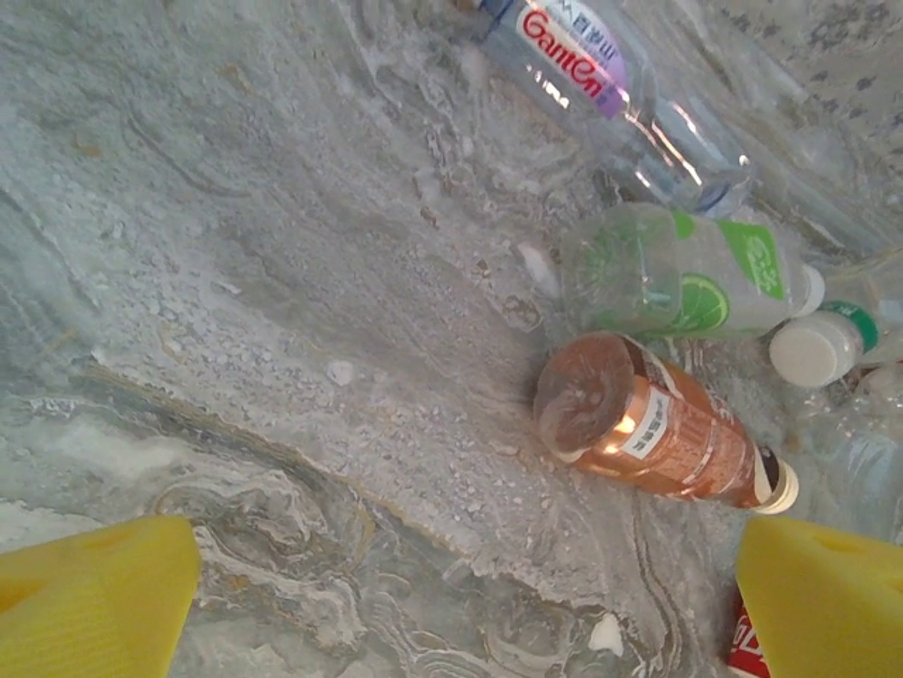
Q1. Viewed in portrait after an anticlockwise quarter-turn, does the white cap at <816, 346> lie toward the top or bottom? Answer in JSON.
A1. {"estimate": "top"}

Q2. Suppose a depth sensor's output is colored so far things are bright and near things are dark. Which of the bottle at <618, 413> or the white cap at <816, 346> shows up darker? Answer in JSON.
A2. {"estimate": "the bottle"}

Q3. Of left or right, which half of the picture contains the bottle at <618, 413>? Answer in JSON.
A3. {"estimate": "right"}

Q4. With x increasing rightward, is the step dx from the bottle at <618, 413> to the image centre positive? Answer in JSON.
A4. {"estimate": "no"}

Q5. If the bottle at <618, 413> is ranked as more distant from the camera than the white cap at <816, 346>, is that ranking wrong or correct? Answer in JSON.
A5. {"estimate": "wrong"}

